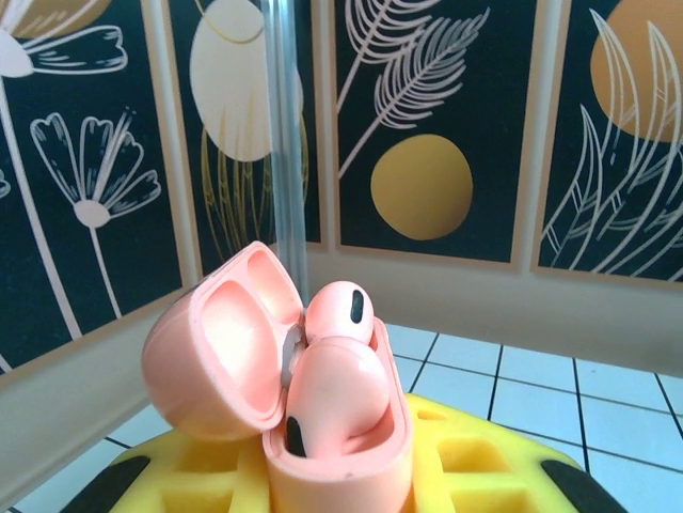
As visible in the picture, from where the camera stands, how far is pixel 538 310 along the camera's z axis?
2.272 feet

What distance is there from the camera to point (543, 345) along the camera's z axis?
704 mm

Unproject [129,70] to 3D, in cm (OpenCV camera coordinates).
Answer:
(-25.0, -22.5, 49.8)

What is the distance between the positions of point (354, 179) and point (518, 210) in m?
0.282

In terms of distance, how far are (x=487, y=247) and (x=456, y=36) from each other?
0.329 metres

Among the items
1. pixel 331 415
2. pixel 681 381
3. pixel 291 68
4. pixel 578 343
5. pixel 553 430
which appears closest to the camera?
pixel 331 415

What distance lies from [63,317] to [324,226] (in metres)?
0.472

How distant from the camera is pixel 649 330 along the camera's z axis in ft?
2.072

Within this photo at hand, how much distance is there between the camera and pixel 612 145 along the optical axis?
58.8 cm

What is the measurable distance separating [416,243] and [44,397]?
0.574 meters

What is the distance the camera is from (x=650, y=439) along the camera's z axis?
1.512 ft

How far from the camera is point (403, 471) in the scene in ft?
0.181

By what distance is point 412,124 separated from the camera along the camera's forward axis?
2.278 ft

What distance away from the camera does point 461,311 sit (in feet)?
2.454

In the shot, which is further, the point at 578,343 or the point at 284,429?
the point at 578,343

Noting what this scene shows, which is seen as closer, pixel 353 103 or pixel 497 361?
pixel 497 361

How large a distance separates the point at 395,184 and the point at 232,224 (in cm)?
28.8

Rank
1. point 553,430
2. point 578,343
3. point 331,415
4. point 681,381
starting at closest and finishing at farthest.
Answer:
point 331,415, point 553,430, point 681,381, point 578,343

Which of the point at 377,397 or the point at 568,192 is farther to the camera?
the point at 568,192

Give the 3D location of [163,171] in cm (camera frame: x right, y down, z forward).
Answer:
(-23.5, -11.7, 56.2)

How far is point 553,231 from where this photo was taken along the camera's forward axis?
65.2 cm

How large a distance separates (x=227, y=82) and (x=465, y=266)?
490 mm

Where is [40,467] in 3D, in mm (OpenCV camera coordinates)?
(-322, 224, 450)
